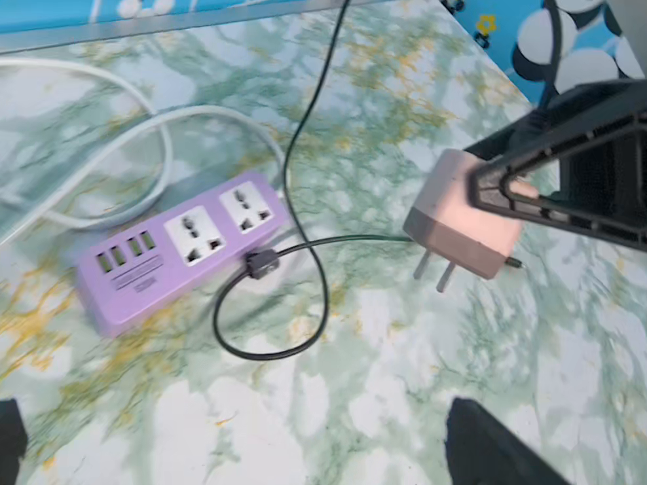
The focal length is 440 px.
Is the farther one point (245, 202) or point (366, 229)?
point (366, 229)

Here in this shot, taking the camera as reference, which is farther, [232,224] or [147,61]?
[147,61]

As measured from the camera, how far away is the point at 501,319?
482mm

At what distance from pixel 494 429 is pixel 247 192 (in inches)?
10.95

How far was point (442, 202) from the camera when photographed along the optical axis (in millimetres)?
222

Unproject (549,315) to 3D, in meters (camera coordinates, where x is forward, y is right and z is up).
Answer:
(0.522, 0.219, -0.063)

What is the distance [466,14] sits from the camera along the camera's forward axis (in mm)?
794

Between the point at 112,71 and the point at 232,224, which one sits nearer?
the point at 232,224

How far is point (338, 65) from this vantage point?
546mm

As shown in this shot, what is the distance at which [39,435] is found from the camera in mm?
235

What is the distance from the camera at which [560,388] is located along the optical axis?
48.0 centimetres

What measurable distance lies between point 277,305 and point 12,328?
18.8 cm

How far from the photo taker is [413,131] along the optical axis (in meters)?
0.559

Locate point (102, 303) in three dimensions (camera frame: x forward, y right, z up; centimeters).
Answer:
(25.8, -13.7, -3.6)

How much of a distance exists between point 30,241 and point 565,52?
77.6 centimetres

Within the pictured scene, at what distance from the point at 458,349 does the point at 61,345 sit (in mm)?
328

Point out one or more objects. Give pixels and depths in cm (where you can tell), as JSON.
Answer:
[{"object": "strip", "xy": [174, 249], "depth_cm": 29.7}, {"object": "black cable", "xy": [287, 169]}, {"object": "charger", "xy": [461, 227], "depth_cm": 22.2}]

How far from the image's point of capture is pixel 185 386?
0.291 meters
